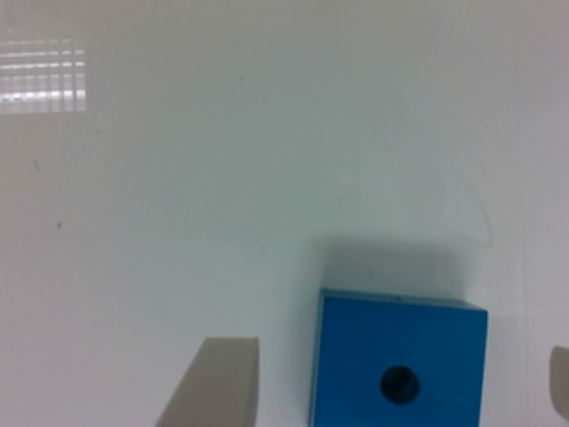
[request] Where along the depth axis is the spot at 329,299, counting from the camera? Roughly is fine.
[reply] 24 cm
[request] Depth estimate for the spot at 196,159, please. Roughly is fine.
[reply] 26 cm
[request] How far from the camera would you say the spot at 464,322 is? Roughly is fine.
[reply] 24 cm
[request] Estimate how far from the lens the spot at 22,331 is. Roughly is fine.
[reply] 26 cm
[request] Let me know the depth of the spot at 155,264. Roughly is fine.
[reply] 26 cm
